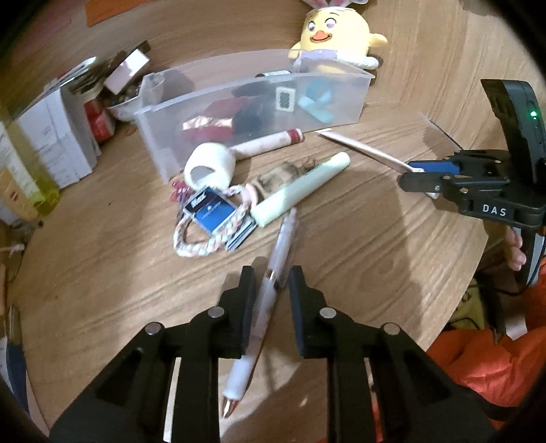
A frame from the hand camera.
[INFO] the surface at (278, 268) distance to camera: 0.126 m
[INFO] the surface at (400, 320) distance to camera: 0.110 m
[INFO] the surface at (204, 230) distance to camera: 0.151 m
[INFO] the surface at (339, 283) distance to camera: 0.128 m
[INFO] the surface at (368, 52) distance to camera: 0.297 m
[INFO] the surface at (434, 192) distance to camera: 0.144 m
